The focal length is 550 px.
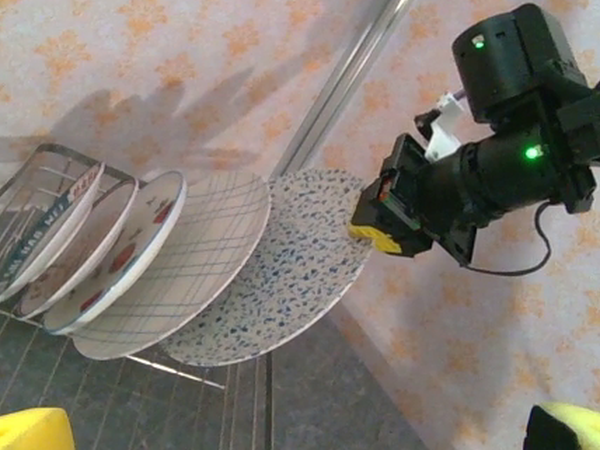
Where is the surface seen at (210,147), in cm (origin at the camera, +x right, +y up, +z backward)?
(-13.3, 11.5, -82.0)

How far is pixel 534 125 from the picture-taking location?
0.36m

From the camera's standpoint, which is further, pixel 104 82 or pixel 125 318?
pixel 104 82

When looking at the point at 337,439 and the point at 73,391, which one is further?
the point at 337,439

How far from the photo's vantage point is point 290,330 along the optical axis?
17.67 inches

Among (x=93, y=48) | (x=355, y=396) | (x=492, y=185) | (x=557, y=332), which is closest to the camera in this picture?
(x=492, y=185)

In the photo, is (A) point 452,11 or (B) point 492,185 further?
(A) point 452,11

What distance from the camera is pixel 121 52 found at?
0.62 m

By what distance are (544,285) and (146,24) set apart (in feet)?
1.86

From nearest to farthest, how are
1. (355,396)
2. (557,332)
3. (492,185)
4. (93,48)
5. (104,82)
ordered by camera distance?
(492,185) < (93,48) < (104,82) < (557,332) < (355,396)

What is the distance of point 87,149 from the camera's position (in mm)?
686

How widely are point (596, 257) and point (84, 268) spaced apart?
0.56 metres

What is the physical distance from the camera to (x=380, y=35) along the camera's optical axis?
808 mm

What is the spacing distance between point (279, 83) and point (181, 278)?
38.9 cm

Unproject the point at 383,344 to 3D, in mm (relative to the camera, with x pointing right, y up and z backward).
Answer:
(129, -186, -859)

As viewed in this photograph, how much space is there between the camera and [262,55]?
0.75 metres

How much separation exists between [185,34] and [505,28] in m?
0.41

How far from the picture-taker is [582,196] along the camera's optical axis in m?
0.36

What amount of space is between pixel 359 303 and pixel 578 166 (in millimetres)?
561

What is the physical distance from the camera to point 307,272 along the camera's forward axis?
0.49 m

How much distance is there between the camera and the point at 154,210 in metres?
0.59

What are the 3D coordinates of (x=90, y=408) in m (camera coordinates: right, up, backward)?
(-0.207, -0.182, -0.538)

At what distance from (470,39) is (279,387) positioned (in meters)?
0.47
